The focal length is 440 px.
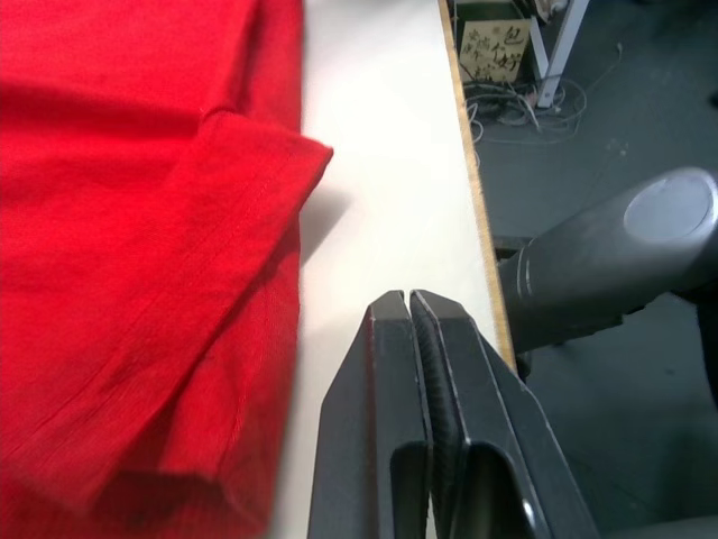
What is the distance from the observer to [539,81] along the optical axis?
1.067 meters

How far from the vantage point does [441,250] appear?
0.145m

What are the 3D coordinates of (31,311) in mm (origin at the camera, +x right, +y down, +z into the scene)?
(-92, 12, 122)

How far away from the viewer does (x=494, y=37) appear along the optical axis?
101.1cm

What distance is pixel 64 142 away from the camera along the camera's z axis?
0.168 meters

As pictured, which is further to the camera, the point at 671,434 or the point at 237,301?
the point at 671,434

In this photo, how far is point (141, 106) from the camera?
176 mm

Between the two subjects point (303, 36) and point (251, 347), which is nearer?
point (251, 347)

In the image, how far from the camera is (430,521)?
6.7 centimetres

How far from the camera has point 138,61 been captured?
194 millimetres

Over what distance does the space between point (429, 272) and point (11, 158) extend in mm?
156

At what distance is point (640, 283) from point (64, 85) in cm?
35.8

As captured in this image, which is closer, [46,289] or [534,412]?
[534,412]

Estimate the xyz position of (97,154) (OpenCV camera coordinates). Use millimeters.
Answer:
(-98, -43, 163)

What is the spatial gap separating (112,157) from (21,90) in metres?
0.054

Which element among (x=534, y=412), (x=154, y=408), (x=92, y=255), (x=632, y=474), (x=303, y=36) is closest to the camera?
(x=534, y=412)

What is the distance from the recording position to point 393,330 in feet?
0.243

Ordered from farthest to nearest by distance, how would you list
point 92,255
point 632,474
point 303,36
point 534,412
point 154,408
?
point 632,474, point 303,36, point 92,255, point 154,408, point 534,412

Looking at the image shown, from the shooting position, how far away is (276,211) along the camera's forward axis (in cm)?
13.2

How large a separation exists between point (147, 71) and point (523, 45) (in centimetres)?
105.5

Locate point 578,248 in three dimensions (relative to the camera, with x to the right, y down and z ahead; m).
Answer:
(0.168, -0.015, 0.335)

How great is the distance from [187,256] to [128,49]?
0.135m
